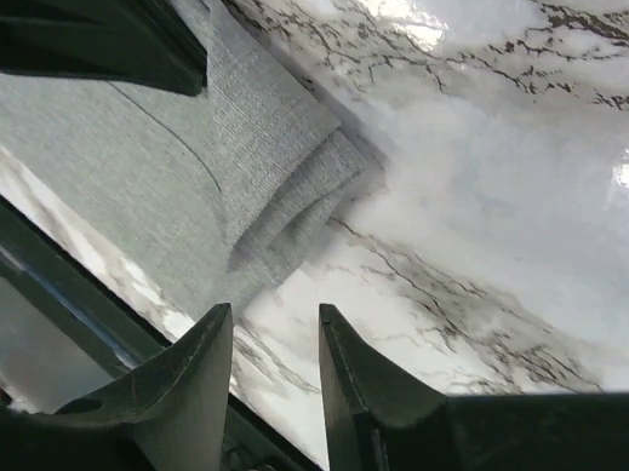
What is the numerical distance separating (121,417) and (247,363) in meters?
0.251

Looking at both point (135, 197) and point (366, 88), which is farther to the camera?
point (135, 197)

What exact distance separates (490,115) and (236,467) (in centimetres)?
36.0

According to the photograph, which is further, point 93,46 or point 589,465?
point 93,46

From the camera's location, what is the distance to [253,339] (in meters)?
0.287

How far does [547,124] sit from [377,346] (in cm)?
13.1

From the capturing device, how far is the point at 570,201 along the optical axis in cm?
15.0

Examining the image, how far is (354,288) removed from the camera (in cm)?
22.0

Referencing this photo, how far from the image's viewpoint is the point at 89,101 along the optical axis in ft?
0.789

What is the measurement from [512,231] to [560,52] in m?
0.059

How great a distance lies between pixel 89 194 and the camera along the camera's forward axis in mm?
281

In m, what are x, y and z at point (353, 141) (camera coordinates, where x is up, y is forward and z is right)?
(0.035, 0.178, 0.014)

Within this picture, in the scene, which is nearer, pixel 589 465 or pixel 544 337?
pixel 589 465

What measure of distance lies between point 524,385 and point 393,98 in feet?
0.425

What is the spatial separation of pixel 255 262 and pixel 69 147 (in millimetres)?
142

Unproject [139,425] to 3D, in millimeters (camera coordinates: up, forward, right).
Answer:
(-24, 59, -22)

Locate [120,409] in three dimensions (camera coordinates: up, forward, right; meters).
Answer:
(-0.026, 0.069, -0.029)

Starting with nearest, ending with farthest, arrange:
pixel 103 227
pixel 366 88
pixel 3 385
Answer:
pixel 366 88 → pixel 103 227 → pixel 3 385

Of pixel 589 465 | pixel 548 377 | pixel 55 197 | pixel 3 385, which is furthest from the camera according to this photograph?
pixel 3 385

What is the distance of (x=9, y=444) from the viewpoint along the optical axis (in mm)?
37

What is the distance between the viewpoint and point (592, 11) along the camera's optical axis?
12.3 cm

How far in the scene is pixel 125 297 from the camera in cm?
35.1

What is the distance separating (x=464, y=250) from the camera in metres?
0.179
